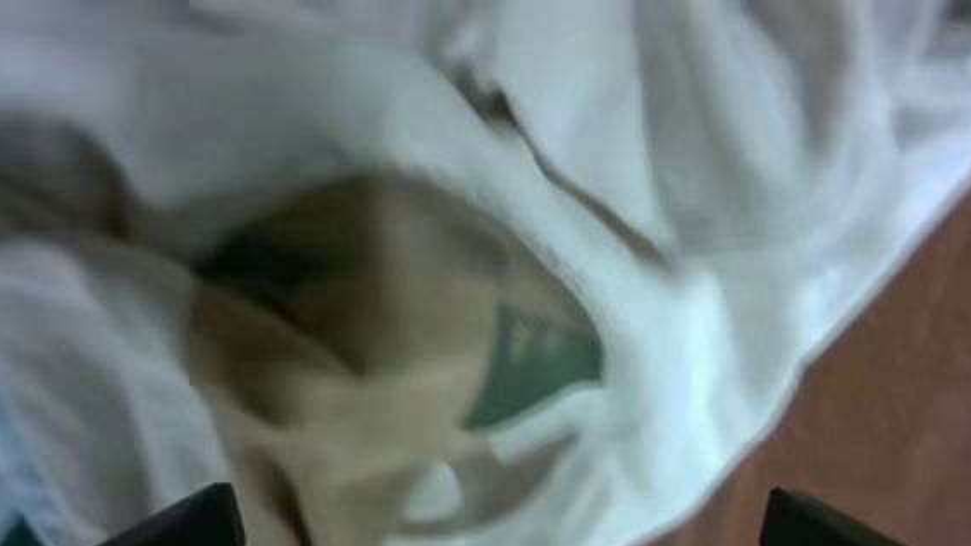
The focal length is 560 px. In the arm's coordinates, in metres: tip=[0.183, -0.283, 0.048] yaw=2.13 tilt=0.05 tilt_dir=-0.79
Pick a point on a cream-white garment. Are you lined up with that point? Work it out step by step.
Cream-white garment: pixel (250, 92)
Where the gripper would land: (526, 347)
Offset right in the picture: about -0.045 m
Offset up in the picture: about 0.065 m
Picture right, in the arm's axes = (cos(yaw), sin(yaw)) = (cos(2.13), sin(2.13)) = (-0.531, 0.848)
Picture up, in the arm's axes = (-sin(yaw), cos(yaw)) = (-0.848, -0.531)
Move = offset right * picture right + offset up * picture up = -0.045 * (-0.531, 0.848) + 0.065 * (-0.848, -0.531) = (-0.031, -0.073) m
New position = tip + move = (0.183, -0.283) + (-0.031, -0.073) = (0.152, -0.356) m
Length of the move = sqrt((-0.031)^2 + (-0.073)^2) = 0.079 m
Lined up (within 0.02 m)? 0.079 >= 0.02, so no
